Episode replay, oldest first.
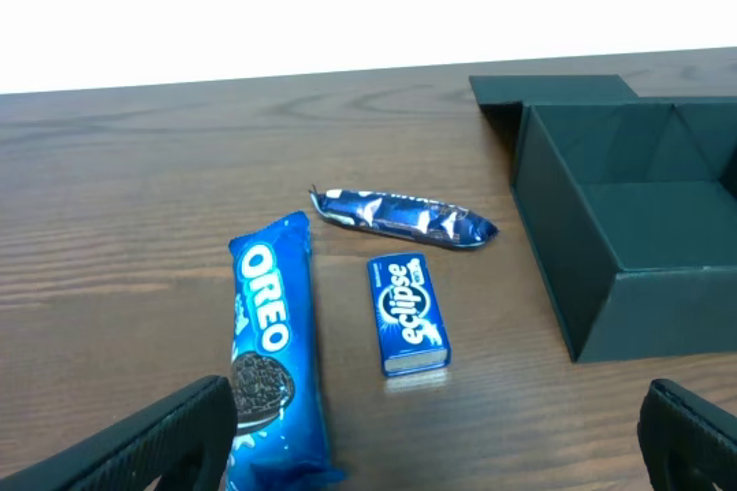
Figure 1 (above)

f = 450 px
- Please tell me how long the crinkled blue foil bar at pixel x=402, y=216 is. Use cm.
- 14.1 centimetres
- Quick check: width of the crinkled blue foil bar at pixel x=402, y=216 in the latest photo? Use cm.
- 3.2 centimetres
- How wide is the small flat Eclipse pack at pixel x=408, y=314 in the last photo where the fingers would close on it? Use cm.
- 3.7 centimetres
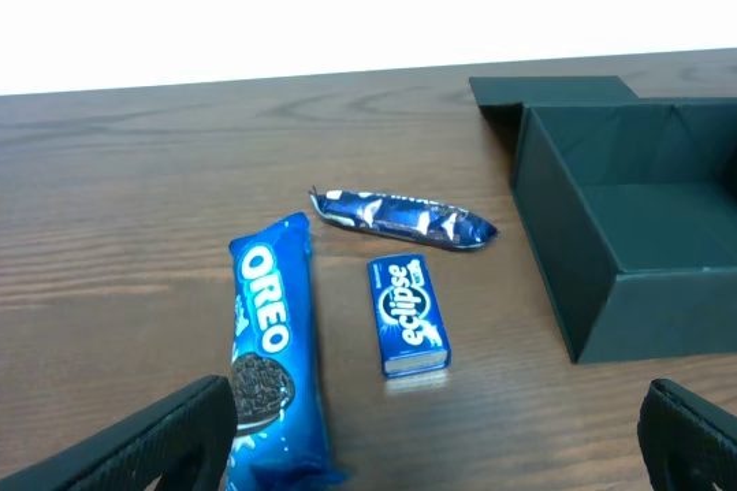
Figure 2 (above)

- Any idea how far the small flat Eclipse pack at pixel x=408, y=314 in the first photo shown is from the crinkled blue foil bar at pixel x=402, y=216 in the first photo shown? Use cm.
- 9.0 centimetres
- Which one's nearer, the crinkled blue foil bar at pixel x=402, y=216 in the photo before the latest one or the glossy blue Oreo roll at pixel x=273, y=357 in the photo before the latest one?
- The glossy blue Oreo roll
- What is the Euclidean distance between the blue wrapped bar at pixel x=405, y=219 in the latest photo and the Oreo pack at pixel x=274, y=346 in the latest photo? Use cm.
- 13.9 centimetres
